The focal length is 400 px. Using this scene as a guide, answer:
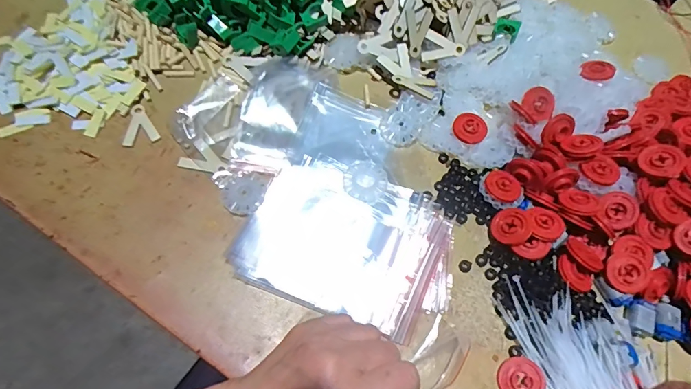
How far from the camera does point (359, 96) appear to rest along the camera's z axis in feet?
1.33

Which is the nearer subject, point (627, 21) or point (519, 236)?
point (519, 236)

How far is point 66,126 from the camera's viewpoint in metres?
0.37

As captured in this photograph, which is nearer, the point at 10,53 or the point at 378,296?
the point at 378,296

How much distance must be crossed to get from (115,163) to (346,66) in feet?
0.79

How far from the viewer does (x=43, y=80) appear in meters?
0.39

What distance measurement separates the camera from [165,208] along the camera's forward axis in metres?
0.34

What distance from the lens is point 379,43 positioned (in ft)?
1.33

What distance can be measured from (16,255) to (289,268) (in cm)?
98.0

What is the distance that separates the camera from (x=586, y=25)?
451mm

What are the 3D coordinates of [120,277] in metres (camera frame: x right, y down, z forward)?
(-0.179, 0.066, 0.318)

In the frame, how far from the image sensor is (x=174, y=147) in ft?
1.21

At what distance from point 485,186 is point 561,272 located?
3.67 inches

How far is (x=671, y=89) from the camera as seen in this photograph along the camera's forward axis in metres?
0.43

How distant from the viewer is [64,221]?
331 millimetres

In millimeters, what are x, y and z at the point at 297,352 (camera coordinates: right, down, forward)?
(-31, 104, 263)

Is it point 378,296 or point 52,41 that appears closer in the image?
point 378,296

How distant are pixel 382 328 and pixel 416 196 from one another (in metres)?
0.12

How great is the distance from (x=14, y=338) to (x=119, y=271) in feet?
2.86

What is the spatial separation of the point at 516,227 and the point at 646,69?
28.3 cm

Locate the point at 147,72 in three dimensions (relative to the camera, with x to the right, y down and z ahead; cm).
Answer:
(-19.5, -12.0, 39.4)

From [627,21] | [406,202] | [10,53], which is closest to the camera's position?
[406,202]

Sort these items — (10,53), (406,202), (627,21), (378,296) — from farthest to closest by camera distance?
(627,21) > (10,53) > (406,202) > (378,296)
